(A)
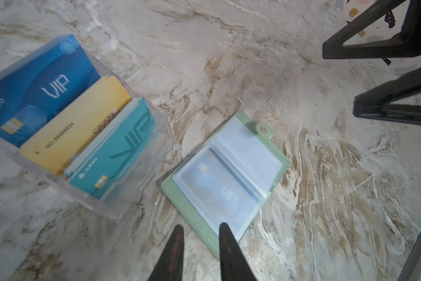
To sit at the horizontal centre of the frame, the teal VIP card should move right.
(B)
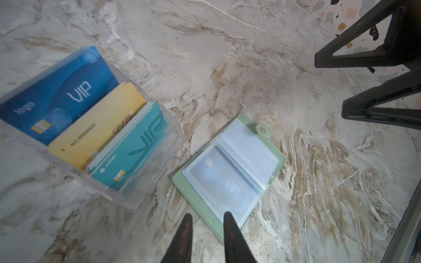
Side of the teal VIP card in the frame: left.
